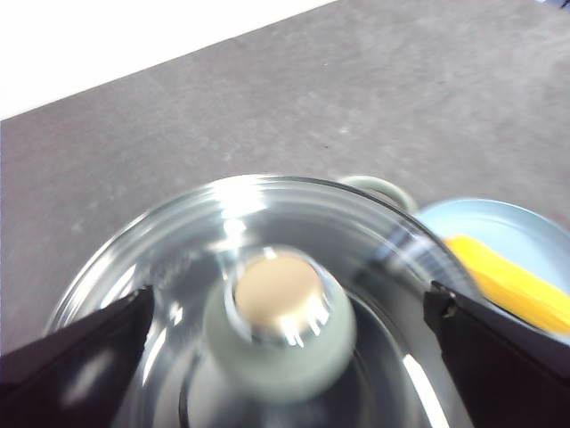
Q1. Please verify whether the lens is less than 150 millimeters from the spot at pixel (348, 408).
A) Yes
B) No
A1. B

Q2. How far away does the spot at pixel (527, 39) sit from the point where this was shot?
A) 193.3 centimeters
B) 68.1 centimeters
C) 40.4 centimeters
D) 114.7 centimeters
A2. B

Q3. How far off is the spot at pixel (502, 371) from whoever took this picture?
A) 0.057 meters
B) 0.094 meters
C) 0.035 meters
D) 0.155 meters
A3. B

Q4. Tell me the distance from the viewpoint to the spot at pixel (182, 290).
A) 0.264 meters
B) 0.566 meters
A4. A

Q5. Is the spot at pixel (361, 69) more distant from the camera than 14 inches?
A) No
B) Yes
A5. B

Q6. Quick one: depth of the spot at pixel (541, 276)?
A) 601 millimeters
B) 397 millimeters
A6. B

